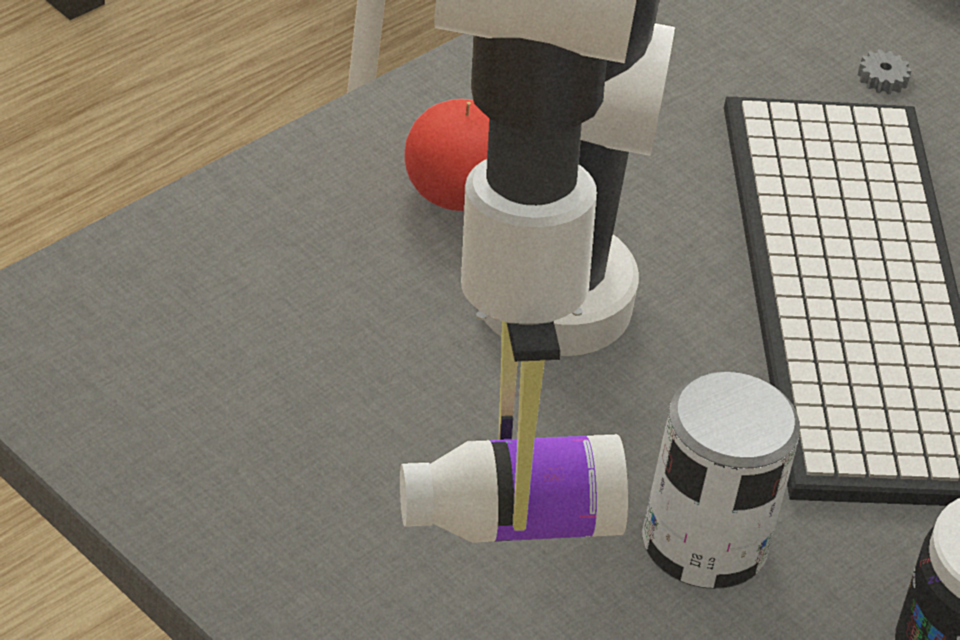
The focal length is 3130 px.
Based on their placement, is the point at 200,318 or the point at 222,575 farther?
the point at 200,318

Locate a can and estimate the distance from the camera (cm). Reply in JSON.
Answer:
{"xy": [720, 479], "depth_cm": 173.4}

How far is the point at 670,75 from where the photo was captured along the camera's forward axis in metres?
2.135

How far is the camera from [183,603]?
1.749 metres

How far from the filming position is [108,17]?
3.543 meters

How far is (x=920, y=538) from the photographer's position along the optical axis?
185.0cm

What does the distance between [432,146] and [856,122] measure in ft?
1.018

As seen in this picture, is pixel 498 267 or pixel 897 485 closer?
pixel 498 267

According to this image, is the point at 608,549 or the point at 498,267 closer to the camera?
the point at 498,267

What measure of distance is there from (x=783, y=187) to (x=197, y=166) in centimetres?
143.0

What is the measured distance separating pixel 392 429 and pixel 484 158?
20.3cm

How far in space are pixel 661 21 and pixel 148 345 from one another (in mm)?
487

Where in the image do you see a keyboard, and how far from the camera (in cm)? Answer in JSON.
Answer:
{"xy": [852, 295], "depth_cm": 197.0}

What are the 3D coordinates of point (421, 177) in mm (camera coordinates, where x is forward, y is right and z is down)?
(1978, -37, -90)

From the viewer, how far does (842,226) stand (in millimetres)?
2017

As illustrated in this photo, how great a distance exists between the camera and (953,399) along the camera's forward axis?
1.913 meters

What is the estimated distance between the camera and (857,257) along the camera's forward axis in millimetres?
1998

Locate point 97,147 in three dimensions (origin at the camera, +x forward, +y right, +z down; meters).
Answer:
(3.383, -0.413, -0.186)

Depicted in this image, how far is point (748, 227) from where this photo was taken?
2.013 metres
